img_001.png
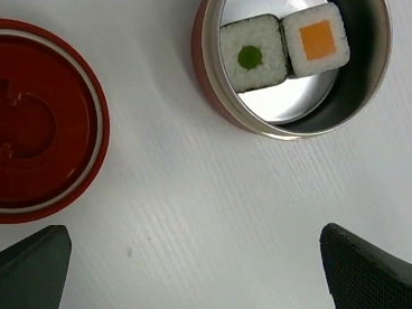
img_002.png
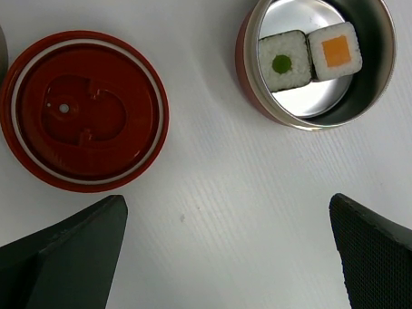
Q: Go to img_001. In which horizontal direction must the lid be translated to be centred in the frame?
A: right
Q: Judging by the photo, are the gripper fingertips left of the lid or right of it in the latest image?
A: right
